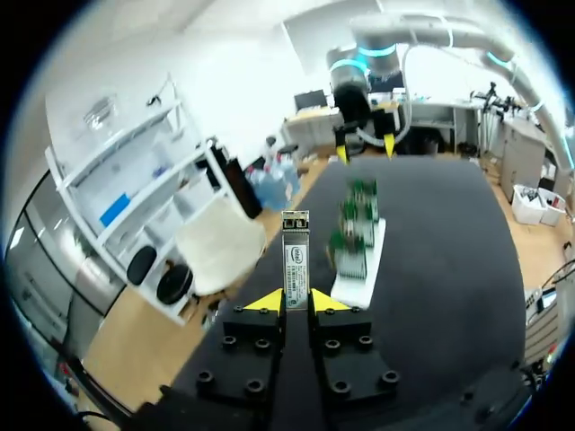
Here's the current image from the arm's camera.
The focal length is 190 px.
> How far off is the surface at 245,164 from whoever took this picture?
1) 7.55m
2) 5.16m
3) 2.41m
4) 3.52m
3)
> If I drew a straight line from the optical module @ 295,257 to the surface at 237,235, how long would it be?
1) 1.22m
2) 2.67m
1)
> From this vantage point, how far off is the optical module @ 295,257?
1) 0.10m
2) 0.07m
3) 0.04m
1)
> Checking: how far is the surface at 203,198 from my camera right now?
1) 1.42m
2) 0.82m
1)
